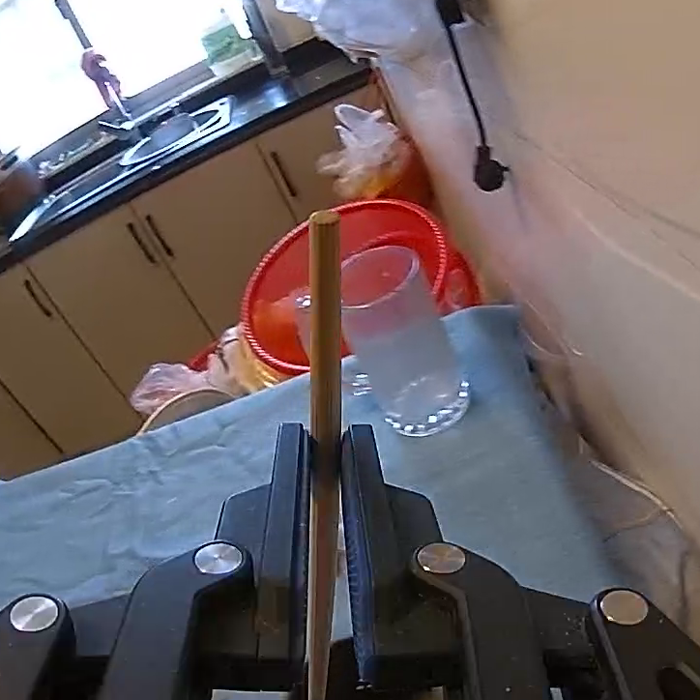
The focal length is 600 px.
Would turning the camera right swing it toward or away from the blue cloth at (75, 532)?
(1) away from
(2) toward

1

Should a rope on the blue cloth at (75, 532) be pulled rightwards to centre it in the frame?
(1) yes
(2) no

1

